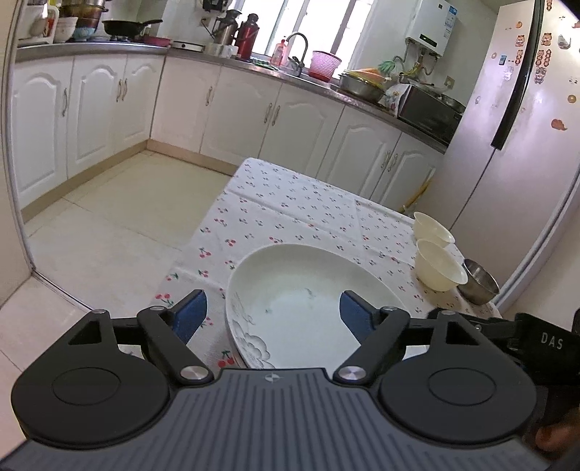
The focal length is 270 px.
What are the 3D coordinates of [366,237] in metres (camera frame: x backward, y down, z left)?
(-0.452, 0.007, -0.143)

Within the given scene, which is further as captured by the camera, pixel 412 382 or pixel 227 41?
pixel 227 41

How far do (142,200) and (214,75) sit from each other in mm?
789

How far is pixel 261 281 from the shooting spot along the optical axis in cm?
23.3

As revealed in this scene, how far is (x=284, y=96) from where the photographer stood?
1.35 metres

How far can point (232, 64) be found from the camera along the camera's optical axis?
1.27m

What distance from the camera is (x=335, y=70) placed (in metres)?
1.56

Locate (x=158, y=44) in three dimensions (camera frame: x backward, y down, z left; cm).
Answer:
(-123.5, -115.3, 75.1)

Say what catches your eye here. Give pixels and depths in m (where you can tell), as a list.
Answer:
- steel bowl (479, 285): 0.362 m
- cherry-print table (290, 213): 0.424 m
- fridge (518, 155)
- floor (119, 217): 1.026 m

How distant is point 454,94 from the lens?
4.975 ft

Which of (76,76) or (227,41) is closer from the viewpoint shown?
(76,76)

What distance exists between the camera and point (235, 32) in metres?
1.42

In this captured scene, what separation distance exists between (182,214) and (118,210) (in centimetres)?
30.7

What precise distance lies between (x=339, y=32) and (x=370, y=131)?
889 millimetres

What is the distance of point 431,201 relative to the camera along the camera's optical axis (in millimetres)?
1136

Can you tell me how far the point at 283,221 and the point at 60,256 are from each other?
87.3 cm

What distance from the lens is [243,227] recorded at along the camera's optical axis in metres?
0.35

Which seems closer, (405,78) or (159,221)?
(159,221)
